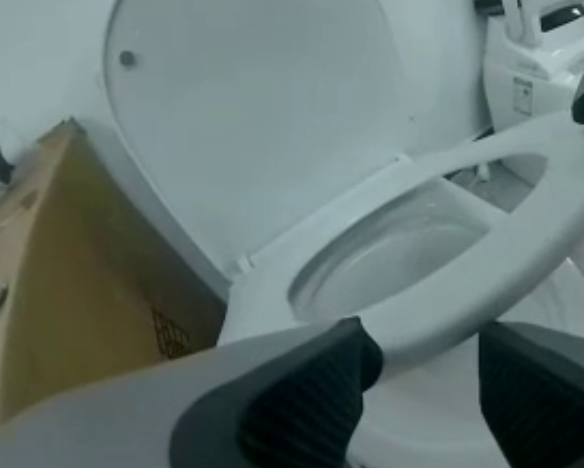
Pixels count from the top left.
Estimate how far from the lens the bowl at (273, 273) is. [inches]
17.9 inches.
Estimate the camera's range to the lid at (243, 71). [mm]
360 millimeters.
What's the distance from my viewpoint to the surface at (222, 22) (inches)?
12.8 inches.
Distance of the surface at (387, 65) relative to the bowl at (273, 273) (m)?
0.332 meters.
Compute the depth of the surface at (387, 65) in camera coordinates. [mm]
407 millimeters.
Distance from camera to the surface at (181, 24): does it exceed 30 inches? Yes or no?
No.
